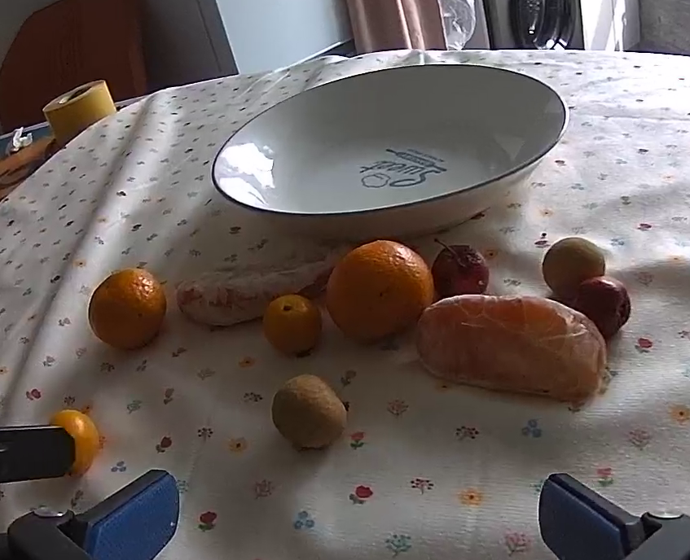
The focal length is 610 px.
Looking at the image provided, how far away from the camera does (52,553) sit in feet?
0.235

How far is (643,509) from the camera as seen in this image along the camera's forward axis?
162 mm

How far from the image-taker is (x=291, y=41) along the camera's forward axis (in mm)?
1167

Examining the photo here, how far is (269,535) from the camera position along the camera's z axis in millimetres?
186

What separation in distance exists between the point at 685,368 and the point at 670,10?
2713 mm

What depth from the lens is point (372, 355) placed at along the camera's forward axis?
24.4 cm

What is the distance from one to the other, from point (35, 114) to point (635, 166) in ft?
4.128

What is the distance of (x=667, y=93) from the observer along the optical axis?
0.399m

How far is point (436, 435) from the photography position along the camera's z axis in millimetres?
205

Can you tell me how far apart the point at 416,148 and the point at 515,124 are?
6.5 cm

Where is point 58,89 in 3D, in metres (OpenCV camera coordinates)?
(-0.614, -0.419, 1.163)

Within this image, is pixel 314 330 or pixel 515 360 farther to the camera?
pixel 314 330

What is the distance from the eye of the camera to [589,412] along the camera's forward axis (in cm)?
19.6

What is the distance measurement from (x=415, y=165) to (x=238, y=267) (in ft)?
0.400

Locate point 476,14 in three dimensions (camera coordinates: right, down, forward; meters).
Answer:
(0.353, -0.734, 1.530)

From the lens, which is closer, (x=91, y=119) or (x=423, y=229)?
(x=423, y=229)

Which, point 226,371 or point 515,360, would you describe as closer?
point 515,360

